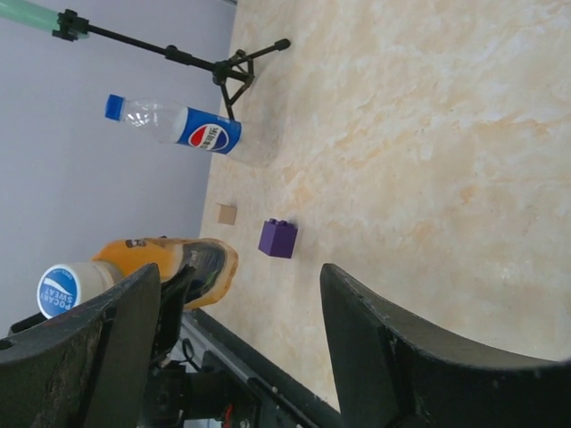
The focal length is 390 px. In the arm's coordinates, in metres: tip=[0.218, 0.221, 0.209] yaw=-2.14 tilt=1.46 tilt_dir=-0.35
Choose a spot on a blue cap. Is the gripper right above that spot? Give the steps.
Blue cap: at (57, 289)
Where the gripper would land: (535, 317)
Offset right in the picture ≈ -0.083 m
Offset up in the picture ≈ 0.005 m
Picture right, in the arm's axes = (cos(yaw), sin(yaw)) = (cos(-2.14), sin(-2.14)) = (-0.539, -0.842)
Picture up, in the arm's axes = (-sin(yaw), cos(yaw)) = (0.842, -0.539)
Move = offset right × picture right + offset up × picture up = -0.083 × (-0.539, -0.842) + 0.005 × (0.842, -0.539) = (0.049, 0.067) m
Goal = tip + move = (0.218, 0.221) + (0.049, 0.067) = (0.267, 0.288) m
Distance to move = √(0.049² + 0.067²) = 0.083 m
Lined up (within 0.02 m)? 0.083 ≥ 0.02, so no
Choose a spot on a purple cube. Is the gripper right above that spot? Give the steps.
Purple cube: at (277, 232)
Where the gripper would land: (535, 317)
Offset right in the picture ≈ -0.235 m
Offset up in the picture ≈ 0.143 m
Picture right, in the arm's axes = (cos(yaw), sin(yaw)) = (cos(-2.14), sin(-2.14)) = (-0.539, -0.842)
Picture up, in the arm's axes = (-sin(yaw), cos(yaw)) = (0.842, -0.539)
Move = offset right × picture right + offset up × picture up = -0.235 × (-0.539, -0.842) + 0.143 × (0.842, -0.539) = (0.247, 0.121) m
Goal = tip + move = (0.218, 0.221) + (0.247, 0.121) = (0.465, 0.342) m
Distance to move = √(0.247² + 0.121²) = 0.275 m
Lined up (within 0.02 m)? 0.275 ≥ 0.02, so no
